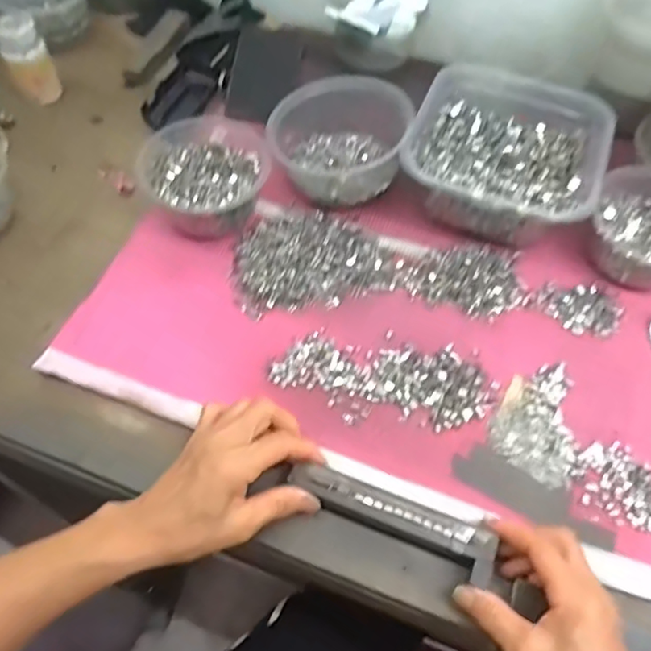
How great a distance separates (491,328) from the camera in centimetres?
50.5

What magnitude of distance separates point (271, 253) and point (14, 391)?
24.4 cm

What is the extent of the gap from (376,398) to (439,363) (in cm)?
6.1

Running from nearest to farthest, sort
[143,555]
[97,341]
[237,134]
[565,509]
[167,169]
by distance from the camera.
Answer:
1. [143,555]
2. [565,509]
3. [97,341]
4. [167,169]
5. [237,134]

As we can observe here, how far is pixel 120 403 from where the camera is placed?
464mm

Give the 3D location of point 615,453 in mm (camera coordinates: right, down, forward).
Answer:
(222, 98, 447)

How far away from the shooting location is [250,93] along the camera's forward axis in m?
0.661

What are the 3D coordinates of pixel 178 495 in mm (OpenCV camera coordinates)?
(-96, 111, 381)

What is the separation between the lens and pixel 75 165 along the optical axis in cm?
61.2

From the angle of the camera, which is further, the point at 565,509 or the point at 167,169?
the point at 167,169

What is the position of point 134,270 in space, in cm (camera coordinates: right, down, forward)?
(-16.5, -4.8, 50.6)

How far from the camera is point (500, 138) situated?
586mm

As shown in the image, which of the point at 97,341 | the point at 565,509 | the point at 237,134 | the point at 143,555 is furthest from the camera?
the point at 237,134

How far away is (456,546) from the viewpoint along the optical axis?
0.391m

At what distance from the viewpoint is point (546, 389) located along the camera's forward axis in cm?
47.3

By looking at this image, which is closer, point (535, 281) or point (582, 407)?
point (582, 407)

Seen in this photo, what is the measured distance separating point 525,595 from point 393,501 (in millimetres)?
111

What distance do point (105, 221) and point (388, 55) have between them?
35.8cm

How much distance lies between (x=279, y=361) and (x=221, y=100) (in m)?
0.338

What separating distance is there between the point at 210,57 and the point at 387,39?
20.6 centimetres

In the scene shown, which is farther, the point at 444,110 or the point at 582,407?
the point at 444,110

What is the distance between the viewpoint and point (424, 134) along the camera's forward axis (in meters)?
0.541

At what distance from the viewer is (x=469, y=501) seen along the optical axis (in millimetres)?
423
